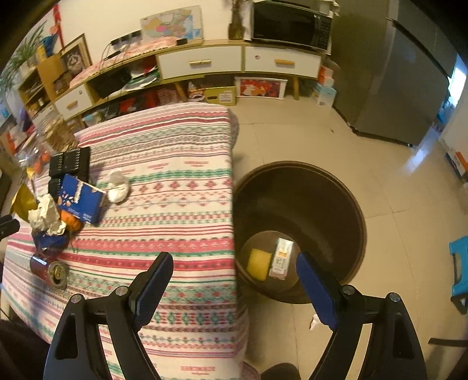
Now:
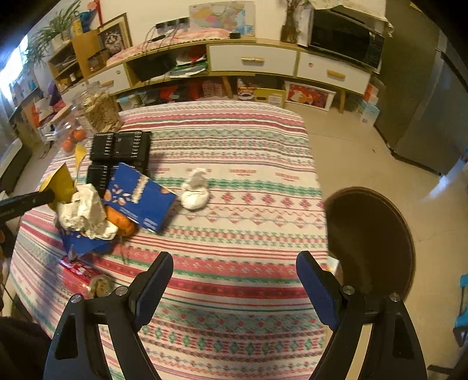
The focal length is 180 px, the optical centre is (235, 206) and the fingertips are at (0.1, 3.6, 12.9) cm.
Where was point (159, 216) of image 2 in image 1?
[92, 211]
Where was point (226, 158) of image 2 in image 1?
[147, 157]
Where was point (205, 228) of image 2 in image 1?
[125, 216]
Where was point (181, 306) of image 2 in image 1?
[108, 280]
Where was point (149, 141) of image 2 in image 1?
[88, 154]
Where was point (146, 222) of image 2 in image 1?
[85, 216]
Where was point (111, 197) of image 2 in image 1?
[62, 201]
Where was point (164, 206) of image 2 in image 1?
[95, 203]
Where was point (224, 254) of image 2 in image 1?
[137, 235]
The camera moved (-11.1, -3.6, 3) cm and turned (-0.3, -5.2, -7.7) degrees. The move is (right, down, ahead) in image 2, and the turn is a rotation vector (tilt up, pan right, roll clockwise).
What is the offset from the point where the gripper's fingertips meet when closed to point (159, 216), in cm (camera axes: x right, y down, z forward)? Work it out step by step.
Same point in image 1: (92, 211)
Lens distortion: too large to triangulate
Estimated depth ≈ 20.8 cm
Right of the camera ≈ -9.4 cm
Down from the camera ≈ 1.3 cm
From the fingertips = (right, down, depth) - fingertips = (-9.4, 1.3, 20.8) - (0.1, 3.6, 12.9) = (-9.5, -2.3, 7.9) cm
Between the fingers? no
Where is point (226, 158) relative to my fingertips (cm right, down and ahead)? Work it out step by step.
Same point in image 1: (147, 157)
Lens distortion: too large to triangulate
Estimated depth ≈ 29.1 cm
Right of the camera = (x - centre x) × depth / focal length = (226 - 235) × 29.1 / 180 = -1.5 cm
Down from the camera = (y - centre y) × depth / focal length = (158 - 206) × 29.1 / 180 = -7.8 cm
From the fingertips = (right, down, depth) - fingertips = (-1.5, -7.8, 29.1) - (0.1, 3.6, 12.9) = (-1.6, -11.4, 16.2) cm
Between the fingers? no
